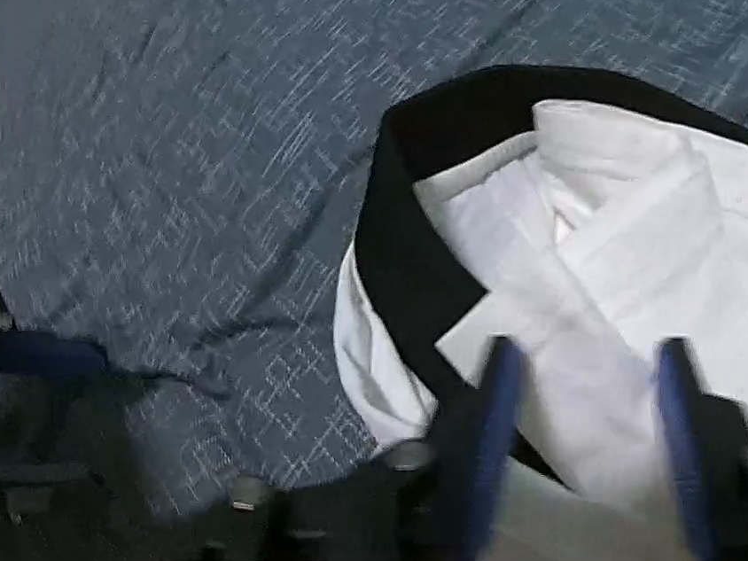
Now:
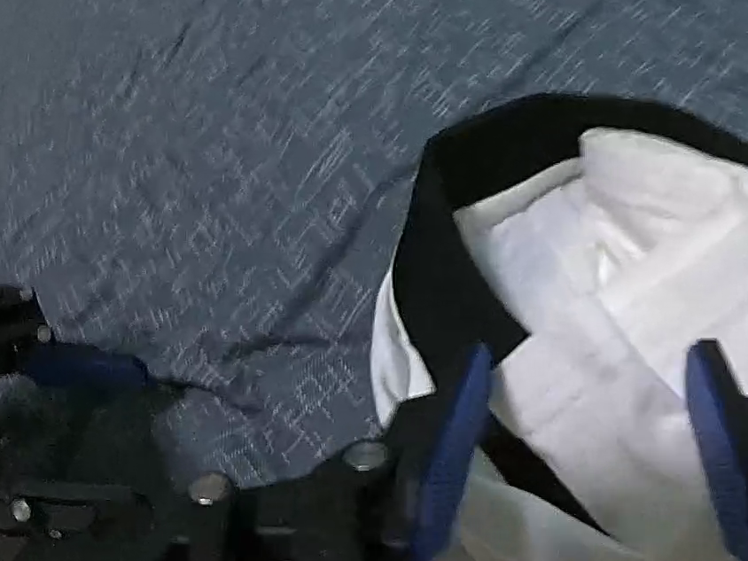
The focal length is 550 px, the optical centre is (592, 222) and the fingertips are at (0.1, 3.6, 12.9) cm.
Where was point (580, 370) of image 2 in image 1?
[539, 323]
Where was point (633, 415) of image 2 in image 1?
[591, 363]
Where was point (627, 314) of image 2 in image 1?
[582, 268]
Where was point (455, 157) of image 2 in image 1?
[411, 128]
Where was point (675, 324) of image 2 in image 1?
[630, 275]
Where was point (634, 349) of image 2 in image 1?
[590, 301]
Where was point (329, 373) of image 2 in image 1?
[297, 353]
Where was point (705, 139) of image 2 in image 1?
[658, 106]
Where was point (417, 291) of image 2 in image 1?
[379, 261]
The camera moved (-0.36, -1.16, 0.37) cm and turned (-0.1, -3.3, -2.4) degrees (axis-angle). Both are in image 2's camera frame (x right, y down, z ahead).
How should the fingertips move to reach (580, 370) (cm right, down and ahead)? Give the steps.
Same point in image 1: (539, 323)
Lens distortion: small
Corrected for the turn = (539, 323) rotated by (0.1, 3.3, 2.4) degrees = (567, 320)
Parallax in y = 320 - 370 = -50 px
Pixels from centre = 320 - 222 = 98 px
Depth = (focal length * move down - pixels from centre * move ahead) / parallax = (550 * (-1.16) - 98 * 0.37) / (-50) = (-638 - 36.26) / (-50) = -674.26 / (-50) = 13.5 cm
Right of the camera = (x - centre x) * depth / focal length = (580 - 592) * 13.5 / 550 = -0.3 cm
Down from the camera = (y - centre y) * depth / focal length = (370 - 222) * 13.5 / 550 = 3.6 cm
From the fingertips = (right, down, depth) - fingertips = (-0.3, 3.6, 13.5) - (0.1, 3.6, 12.9) = (-0.4, 0.0, 0.6) cm
If I closed now, would that point be between the fingertips? maybe
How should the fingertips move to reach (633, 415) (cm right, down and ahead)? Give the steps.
Same point in image 1: (591, 363)
Lens distortion: too large to triangulate
Depth: about 12.8 cm
Right of the camera: about 1.0 cm
Down from the camera: about 4.7 cm
From the fingertips = (right, down, depth) - fingertips = (1.0, 4.7, 12.8) - (0.1, 3.6, 12.9) = (0.9, 1.1, -0.1) cm
If I closed now, would that point be between the fingertips? yes
